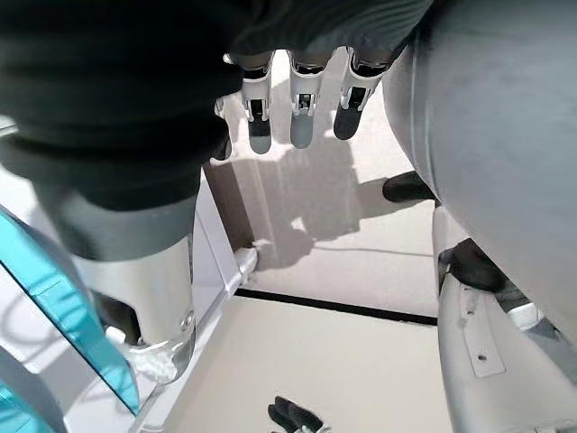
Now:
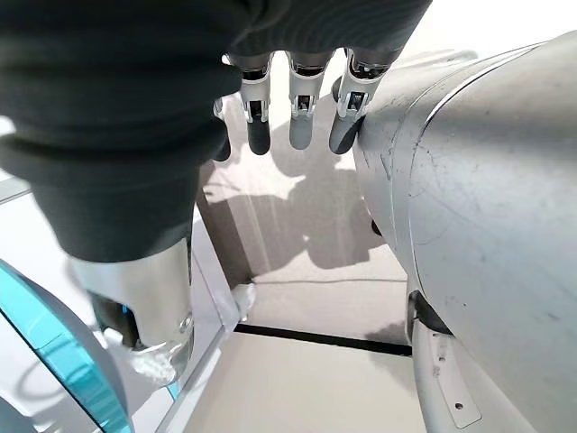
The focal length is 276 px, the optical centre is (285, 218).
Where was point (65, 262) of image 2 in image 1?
hidden
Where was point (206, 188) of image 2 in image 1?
hidden
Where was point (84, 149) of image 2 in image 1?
on the gripper
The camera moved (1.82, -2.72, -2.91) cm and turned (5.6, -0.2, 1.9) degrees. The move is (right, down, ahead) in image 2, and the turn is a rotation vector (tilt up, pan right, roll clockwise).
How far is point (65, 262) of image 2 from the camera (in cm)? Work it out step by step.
In image 1: hidden, so can't triangulate
Estimated depth ≈ 40.0 cm
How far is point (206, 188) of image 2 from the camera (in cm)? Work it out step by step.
In image 1: hidden, so can't triangulate
Estimated depth ≈ 82.3 cm
